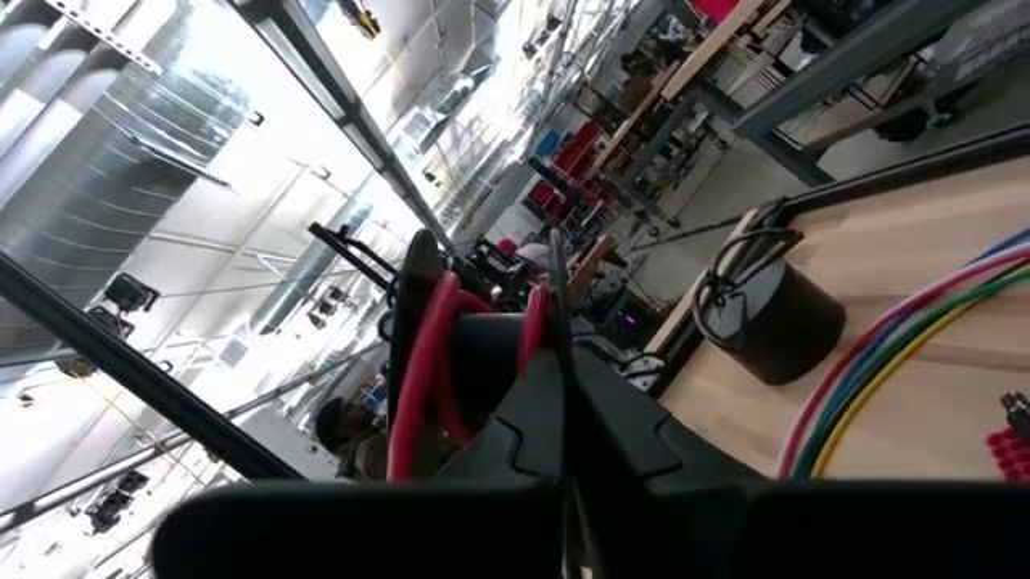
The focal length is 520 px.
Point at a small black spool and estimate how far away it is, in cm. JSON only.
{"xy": [770, 319], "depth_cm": 46.2}
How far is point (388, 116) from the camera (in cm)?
482.5
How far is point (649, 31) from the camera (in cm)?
528.1
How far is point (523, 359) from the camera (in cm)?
11.2
